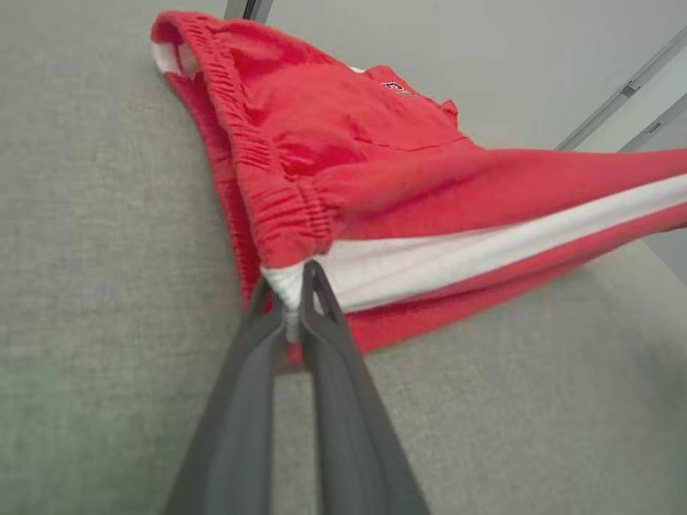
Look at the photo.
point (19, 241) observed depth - 0.10 m.
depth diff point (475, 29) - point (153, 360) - 0.57 m.
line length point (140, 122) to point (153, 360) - 0.12 m.
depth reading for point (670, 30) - 0.80 m.
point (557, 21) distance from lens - 0.71 m.
